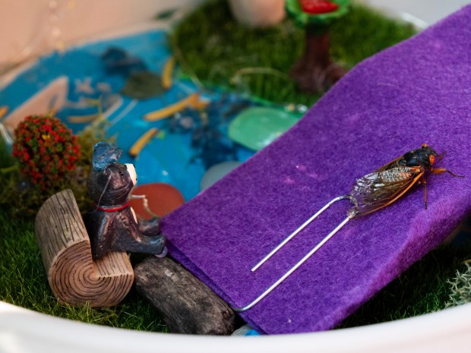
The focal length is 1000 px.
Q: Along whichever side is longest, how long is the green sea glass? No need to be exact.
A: My estimate is 3 cm.
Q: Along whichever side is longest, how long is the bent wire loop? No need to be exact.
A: My estimate is 6 cm.
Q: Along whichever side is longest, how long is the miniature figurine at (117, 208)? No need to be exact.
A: My estimate is 4 cm.
